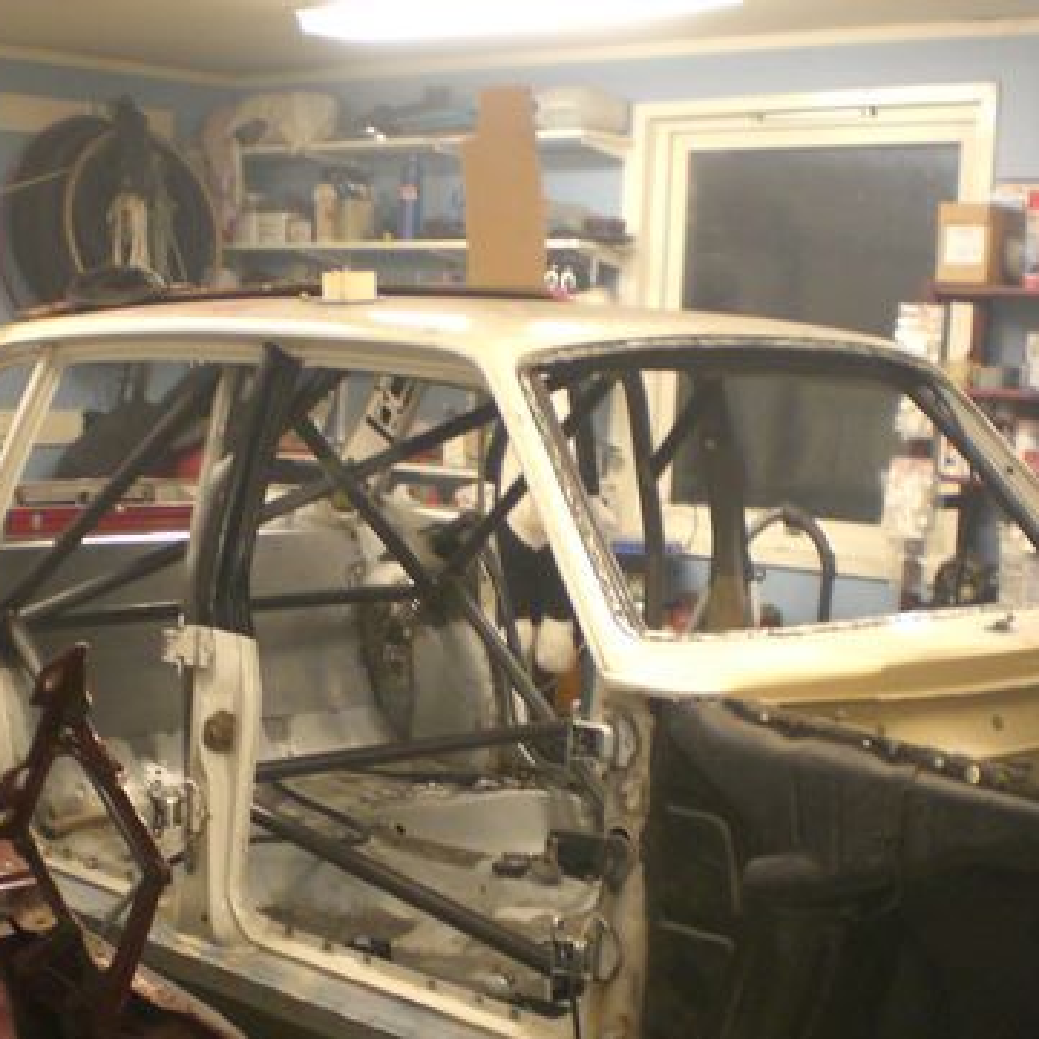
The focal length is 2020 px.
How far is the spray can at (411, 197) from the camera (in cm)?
666.5
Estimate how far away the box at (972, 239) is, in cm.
514.4
